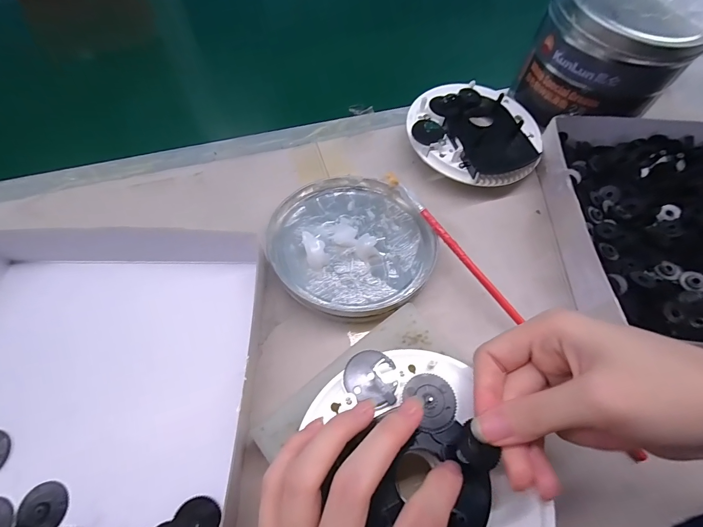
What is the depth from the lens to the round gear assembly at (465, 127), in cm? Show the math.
Edges: (406, 133), (540, 133)
Actual size parallel to the image plane ≈ 12.4 cm
Size in the image = 540 − 406 = 134 px
Focal length ≈ 340 px
Distance = focal length × actual size ÷ size in the image = 340 × 12.4 ÷ 134 = 31.5 cm
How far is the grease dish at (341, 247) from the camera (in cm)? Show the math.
Edges: (265, 247), (437, 247)
Actual size parallel to the image plane ≈ 13.5 cm
Size in the image = 437 − 265 = 172 px
Distance = focal length × actual size ÷ size in the image = 340 × 13.5 ÷ 172 = 26.7 cm
